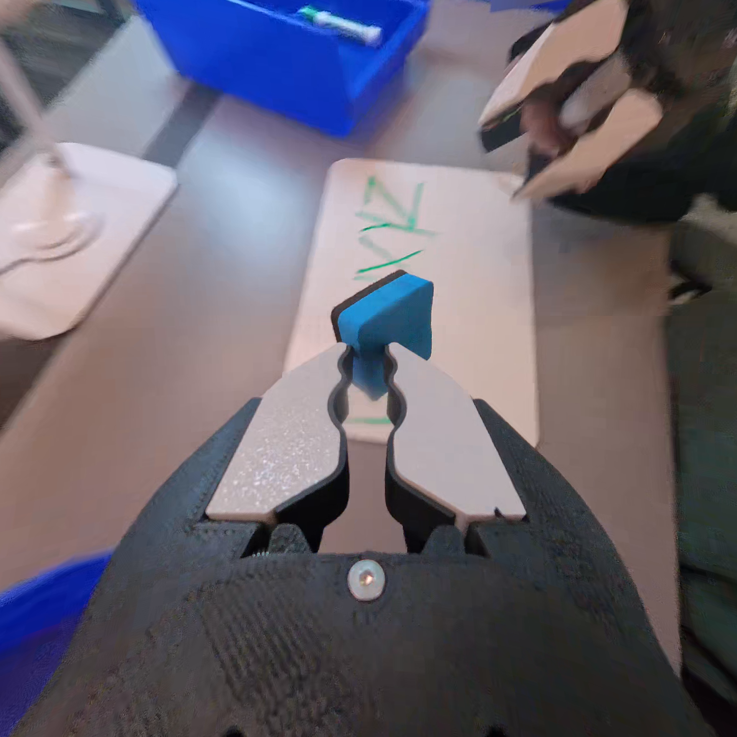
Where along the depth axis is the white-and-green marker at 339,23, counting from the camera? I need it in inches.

About 16.8 in

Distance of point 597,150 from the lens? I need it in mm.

About 191 mm

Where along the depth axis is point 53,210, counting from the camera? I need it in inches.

About 12.9 in

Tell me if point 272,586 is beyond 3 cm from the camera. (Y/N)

Y

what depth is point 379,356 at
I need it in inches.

About 5.7 in

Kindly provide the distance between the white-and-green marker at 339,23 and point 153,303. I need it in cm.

About 46.0 cm

